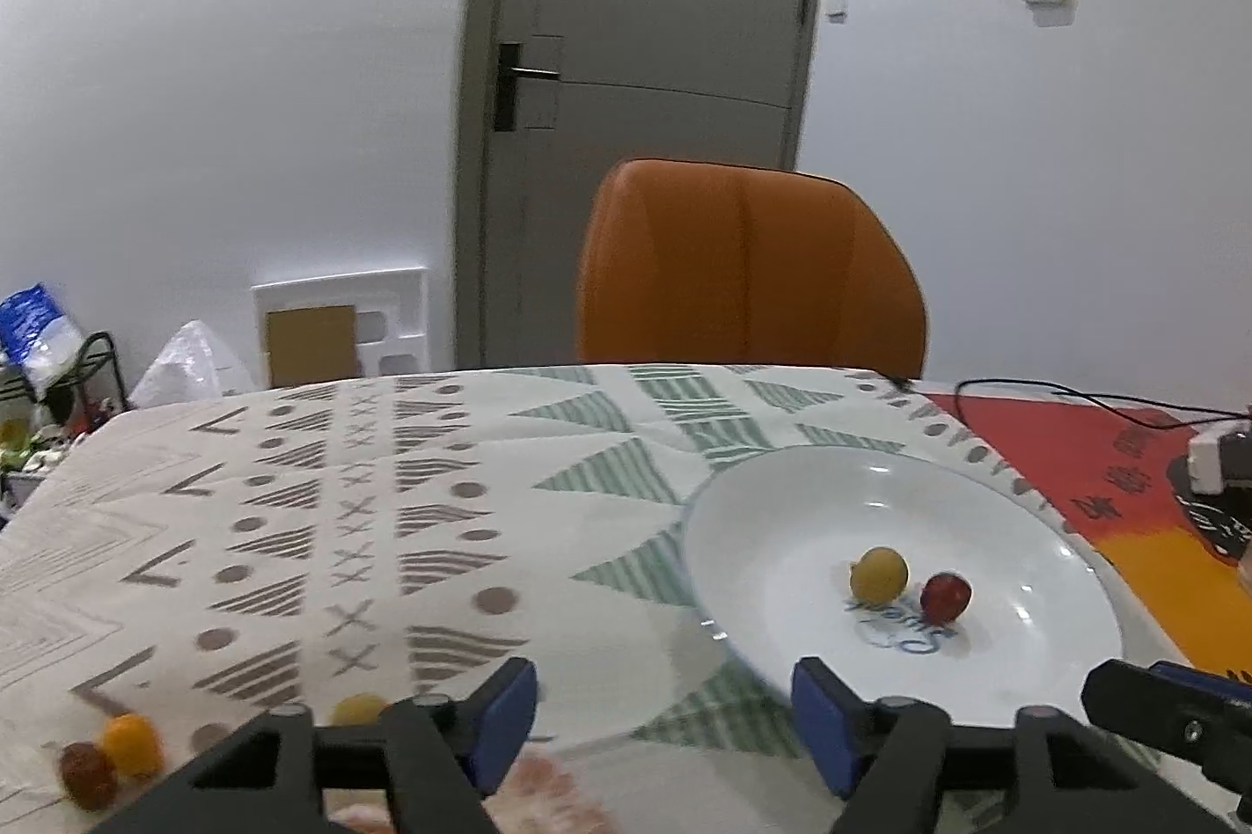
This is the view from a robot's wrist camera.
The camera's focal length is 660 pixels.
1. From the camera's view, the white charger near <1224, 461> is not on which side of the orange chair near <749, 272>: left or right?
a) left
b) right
a
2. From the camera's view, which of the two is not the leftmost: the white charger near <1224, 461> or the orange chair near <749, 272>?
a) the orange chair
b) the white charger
b
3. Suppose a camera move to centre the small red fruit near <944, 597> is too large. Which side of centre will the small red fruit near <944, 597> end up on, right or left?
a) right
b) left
b
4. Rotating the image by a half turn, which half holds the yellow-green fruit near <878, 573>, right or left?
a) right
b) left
b
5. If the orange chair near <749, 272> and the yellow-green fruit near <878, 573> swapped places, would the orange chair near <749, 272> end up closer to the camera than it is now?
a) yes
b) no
a
